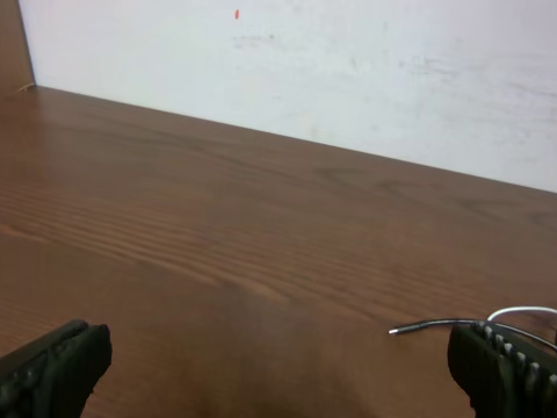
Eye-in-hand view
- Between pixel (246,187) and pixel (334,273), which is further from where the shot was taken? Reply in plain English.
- Probably pixel (246,187).
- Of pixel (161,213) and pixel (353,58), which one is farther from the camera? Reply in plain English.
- Looks like pixel (353,58).
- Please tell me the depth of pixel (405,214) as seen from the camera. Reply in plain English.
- Close to 46.6 cm.
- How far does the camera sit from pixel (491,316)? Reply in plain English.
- Close to 33.5 cm.
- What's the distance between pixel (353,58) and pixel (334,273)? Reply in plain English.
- Around 33.5 cm, point to point.
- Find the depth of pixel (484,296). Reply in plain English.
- About 35.9 cm.
